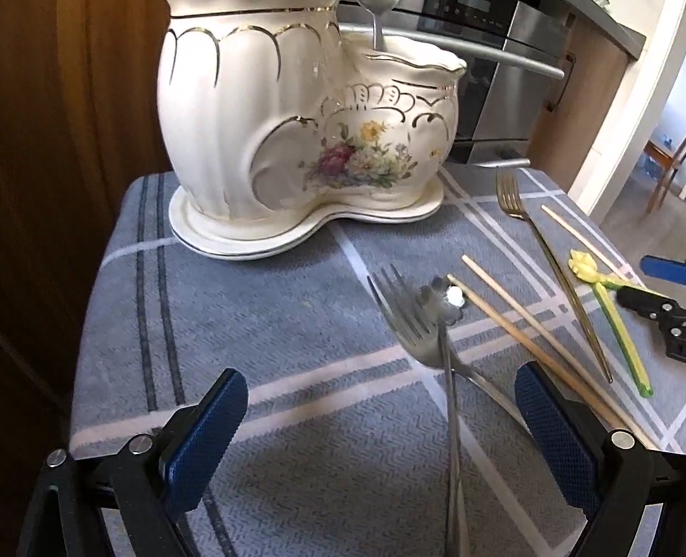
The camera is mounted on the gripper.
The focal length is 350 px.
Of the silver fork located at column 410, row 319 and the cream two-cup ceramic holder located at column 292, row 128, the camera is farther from the silver fork.
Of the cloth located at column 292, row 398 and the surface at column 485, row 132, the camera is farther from the surface at column 485, row 132.
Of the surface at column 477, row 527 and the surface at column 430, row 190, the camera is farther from the surface at column 430, row 190.
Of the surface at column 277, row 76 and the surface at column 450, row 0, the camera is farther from the surface at column 450, row 0.
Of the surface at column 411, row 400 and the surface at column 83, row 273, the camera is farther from the surface at column 83, row 273.
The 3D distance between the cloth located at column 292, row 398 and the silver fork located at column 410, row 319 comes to 0.076 m.
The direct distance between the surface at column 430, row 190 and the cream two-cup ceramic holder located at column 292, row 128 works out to 0.128 m.
